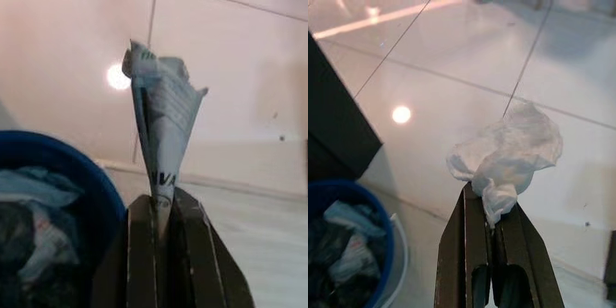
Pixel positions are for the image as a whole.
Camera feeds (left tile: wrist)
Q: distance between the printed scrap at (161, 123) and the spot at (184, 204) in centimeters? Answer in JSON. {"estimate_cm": 2.2}
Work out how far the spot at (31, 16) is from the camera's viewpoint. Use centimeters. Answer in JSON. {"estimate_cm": 88.2}
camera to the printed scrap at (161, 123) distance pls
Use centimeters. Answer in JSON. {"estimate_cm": 9.5}
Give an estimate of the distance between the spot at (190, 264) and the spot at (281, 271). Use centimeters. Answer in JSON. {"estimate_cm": 86.2}
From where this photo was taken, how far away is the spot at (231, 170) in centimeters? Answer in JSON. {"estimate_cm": 89.1}
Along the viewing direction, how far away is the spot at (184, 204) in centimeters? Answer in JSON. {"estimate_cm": 10.0}
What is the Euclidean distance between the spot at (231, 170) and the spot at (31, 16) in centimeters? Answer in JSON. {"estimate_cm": 59.9}
